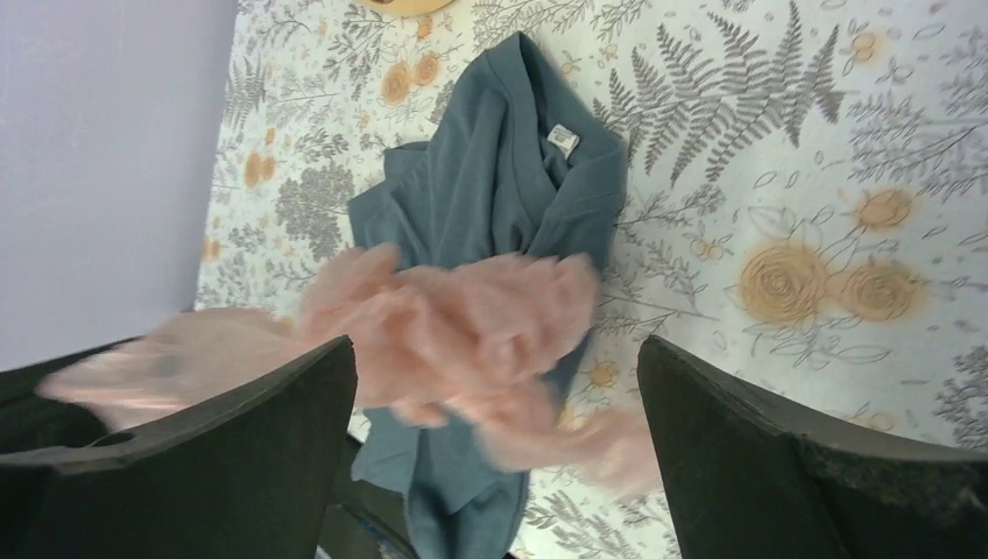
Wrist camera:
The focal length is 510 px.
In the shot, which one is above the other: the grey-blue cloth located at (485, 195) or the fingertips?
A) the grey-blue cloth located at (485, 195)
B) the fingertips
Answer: A
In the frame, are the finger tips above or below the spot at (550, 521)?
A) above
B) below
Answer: A
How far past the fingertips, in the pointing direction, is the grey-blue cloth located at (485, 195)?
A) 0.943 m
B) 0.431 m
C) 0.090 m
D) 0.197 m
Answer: D
